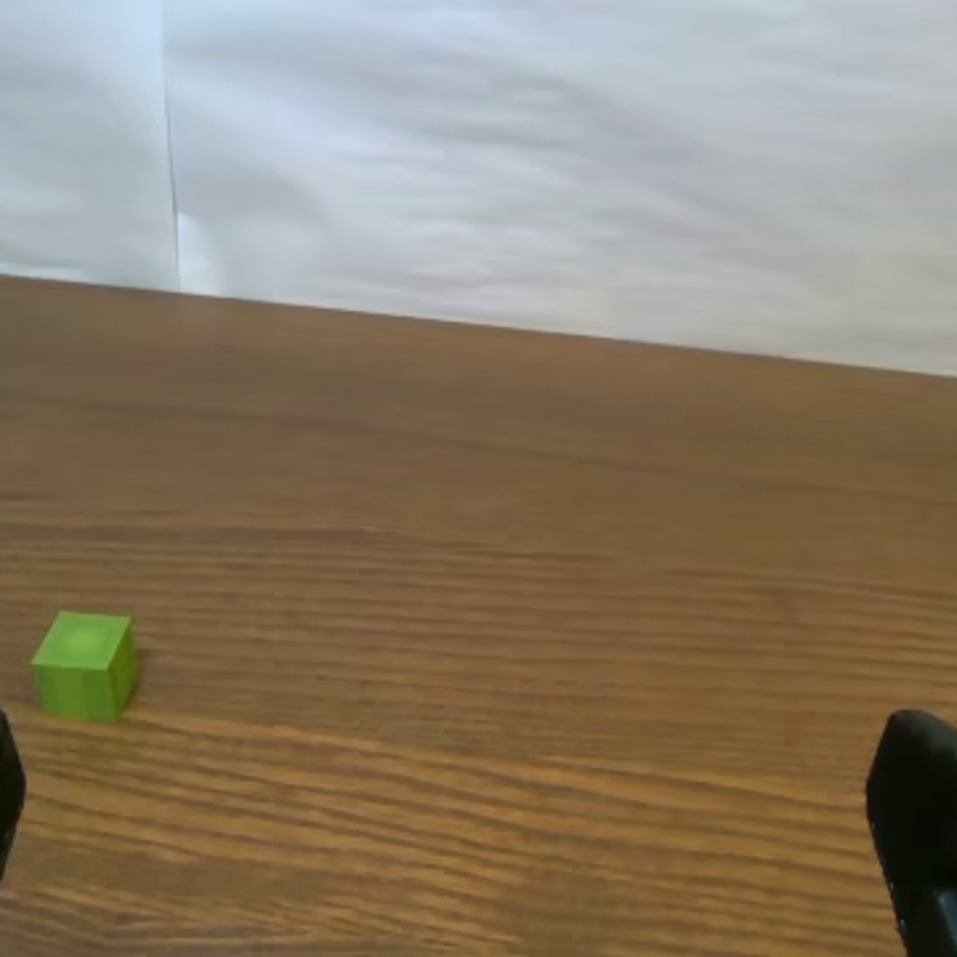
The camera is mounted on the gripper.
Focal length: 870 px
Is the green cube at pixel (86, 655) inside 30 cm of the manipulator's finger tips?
Yep.
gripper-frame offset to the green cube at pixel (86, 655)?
Left: 12.7 cm; down: 12.1 cm; forward: 16.3 cm.
